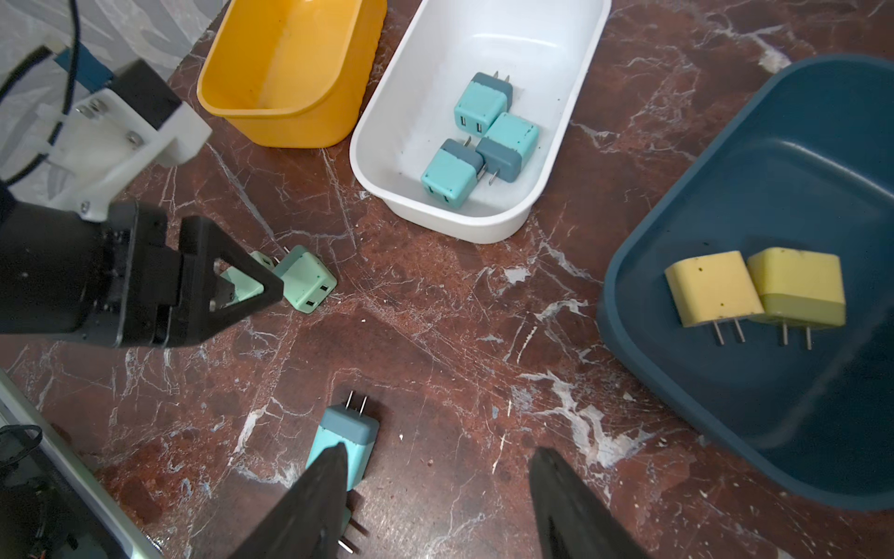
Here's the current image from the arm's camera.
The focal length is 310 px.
Input: If we only count the gripper's forward direction, how far is the loose light blue plug located at column 359, row 436 from the fingertips?
Output: Approx. 99 millimeters.
Input: Is the loose light blue plug located at column 359, row 436 sitting left or right of the fingertips?
Output: Left!
Input: Looking at the image, how far left or right of the fingertips is the dark blue bin located at column 773, row 436?
Output: Roughly 220 millimeters to the right.
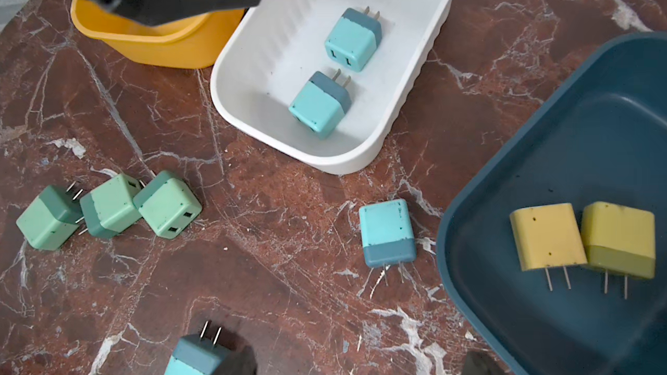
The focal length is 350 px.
Input: If we only count the gripper's forward direction, how far is the dark blue box located at column 506, row 300 from the fingertips?
Output: Approx. 140 millimeters.
Input: Is the dark blue box located at column 506, row 300 sitting left or right of the fingertips?
Output: Right!
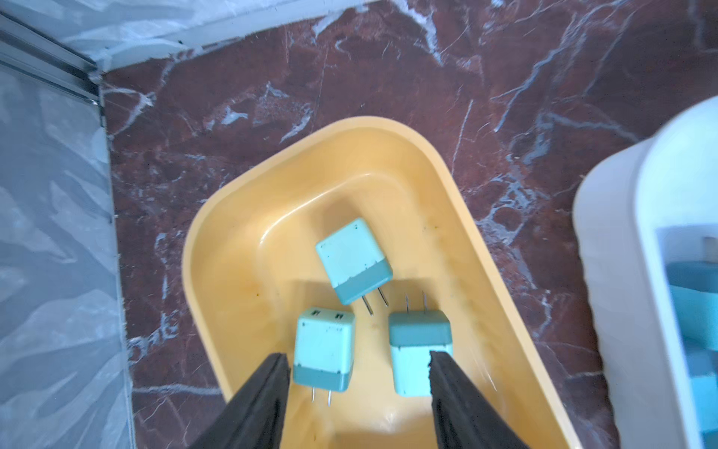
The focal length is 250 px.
Input: If we only count the gripper's forward direction, how far is the yellow box located at column 218, row 218 from the fingertips?
Output: Approx. 78 millimeters.
Input: Is the yellow box located at column 218, row 218 sitting left or right of the fingertips?
Output: Left!
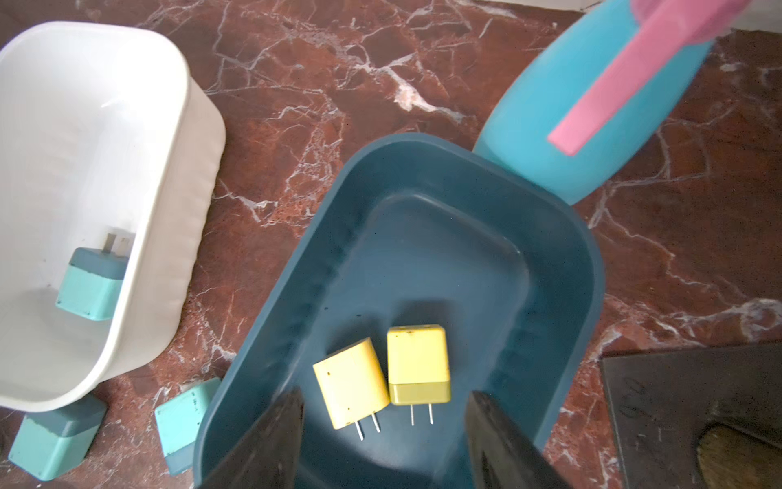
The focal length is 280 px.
Input: If we only count the gripper's forward direction, how far is the dark blue box located at column 422, row 263 from the fingertips?
Output: Approx. 129 millimeters.
Input: Is the dark blue box located at column 422, row 263 sitting left or right of the fingertips?
Output: Right!
